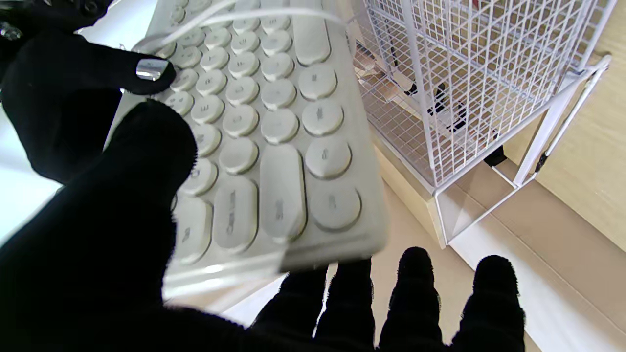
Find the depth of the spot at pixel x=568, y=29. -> Roughly 20.0 cm from the viewpoint.
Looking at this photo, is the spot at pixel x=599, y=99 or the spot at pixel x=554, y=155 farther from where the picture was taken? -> The more distant is the spot at pixel x=554, y=155.
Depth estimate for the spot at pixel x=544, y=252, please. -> It's 35.7 cm away.
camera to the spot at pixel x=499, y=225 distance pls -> 38.3 cm from the camera.
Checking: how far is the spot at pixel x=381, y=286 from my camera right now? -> It's about 42.6 cm away.
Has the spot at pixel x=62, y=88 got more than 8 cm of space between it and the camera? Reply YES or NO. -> YES
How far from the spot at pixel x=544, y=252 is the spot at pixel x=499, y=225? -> Somewhere around 6.1 cm.
